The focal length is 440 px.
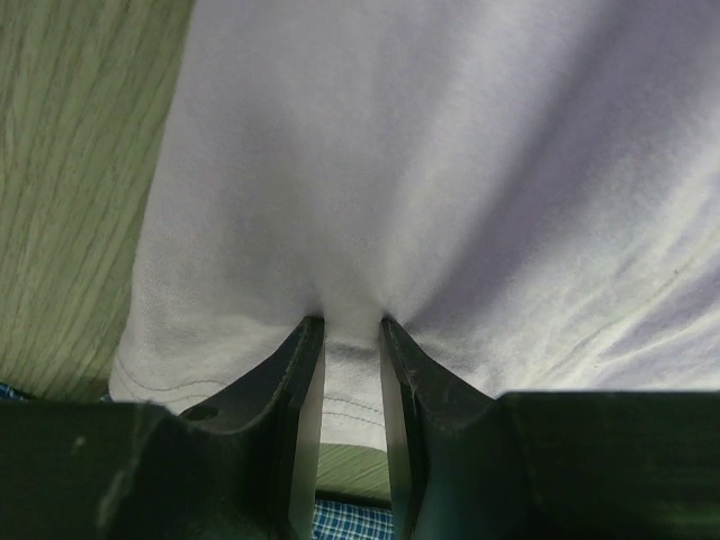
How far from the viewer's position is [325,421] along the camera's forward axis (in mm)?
185

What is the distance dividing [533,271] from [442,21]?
74 millimetres

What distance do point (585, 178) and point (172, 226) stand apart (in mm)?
109

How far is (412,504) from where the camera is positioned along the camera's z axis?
71 millimetres

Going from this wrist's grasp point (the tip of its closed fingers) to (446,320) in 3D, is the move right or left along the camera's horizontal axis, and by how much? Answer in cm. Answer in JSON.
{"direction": "right", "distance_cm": 3.1}

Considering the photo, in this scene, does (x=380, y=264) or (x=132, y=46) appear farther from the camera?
(x=380, y=264)

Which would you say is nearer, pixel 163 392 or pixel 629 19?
pixel 629 19

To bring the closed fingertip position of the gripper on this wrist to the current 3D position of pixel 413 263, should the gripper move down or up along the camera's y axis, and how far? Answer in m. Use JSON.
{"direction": "up", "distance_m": 0.021}

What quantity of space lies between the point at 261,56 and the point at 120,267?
8.0cm

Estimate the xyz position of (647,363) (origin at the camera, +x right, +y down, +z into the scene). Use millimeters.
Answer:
(105, 33, 160)

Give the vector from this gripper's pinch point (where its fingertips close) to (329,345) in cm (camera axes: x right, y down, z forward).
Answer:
(-0.8, 0.7, 0.5)

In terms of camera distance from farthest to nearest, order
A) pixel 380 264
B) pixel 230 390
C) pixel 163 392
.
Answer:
1. pixel 163 392
2. pixel 380 264
3. pixel 230 390

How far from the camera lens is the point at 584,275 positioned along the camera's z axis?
130 mm

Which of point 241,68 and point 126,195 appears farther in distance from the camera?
point 126,195

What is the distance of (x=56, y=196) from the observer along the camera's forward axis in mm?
116

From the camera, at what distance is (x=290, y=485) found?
0.245 feet

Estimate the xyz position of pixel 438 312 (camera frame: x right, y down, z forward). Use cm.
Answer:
(2.5, 1.3, 14.3)

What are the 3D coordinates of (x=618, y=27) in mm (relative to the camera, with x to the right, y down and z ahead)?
(51, -49, 87)

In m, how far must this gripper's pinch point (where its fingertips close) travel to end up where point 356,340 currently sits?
0.006

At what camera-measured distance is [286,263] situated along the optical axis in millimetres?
130

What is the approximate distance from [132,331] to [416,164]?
111mm

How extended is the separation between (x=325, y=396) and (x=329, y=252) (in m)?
0.072

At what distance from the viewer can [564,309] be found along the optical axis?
13.9 centimetres

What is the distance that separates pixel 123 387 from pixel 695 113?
0.657 ft

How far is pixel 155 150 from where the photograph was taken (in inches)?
4.21

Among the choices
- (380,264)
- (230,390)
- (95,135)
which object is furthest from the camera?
(380,264)

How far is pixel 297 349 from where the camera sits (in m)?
0.110
